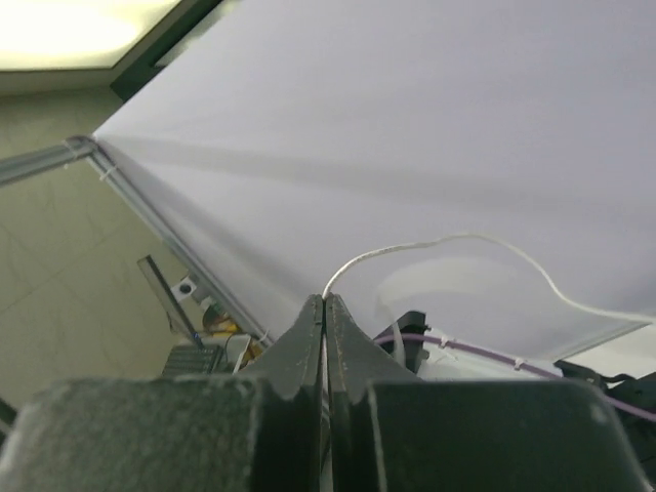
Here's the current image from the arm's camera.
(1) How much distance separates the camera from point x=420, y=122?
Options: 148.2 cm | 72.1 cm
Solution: 72.1 cm
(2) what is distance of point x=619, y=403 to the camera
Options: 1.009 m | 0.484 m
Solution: 0.484 m
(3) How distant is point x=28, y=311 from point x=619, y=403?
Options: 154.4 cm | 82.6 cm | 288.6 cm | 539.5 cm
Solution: 288.6 cm
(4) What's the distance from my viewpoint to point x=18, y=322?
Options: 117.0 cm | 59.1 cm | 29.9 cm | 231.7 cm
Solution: 231.7 cm
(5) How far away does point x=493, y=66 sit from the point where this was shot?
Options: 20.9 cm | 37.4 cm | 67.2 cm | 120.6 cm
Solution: 67.2 cm
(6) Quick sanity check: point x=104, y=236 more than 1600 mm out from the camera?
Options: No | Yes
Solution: Yes
